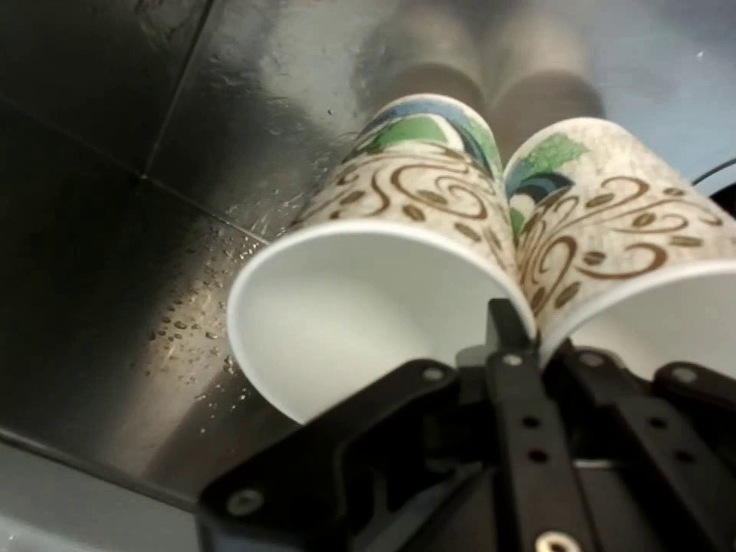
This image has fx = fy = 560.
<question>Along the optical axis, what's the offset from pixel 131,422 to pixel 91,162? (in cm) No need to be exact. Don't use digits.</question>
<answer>seven centimetres</answer>
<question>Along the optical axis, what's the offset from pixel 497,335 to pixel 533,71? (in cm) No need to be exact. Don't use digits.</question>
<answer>ten centimetres</answer>
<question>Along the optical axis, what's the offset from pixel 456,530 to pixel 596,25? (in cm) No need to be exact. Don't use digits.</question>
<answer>fifteen centimetres</answer>
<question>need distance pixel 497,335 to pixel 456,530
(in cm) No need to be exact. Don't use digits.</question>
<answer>seven centimetres</answer>
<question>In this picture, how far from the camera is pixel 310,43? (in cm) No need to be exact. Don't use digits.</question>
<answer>twenty-four centimetres</answer>
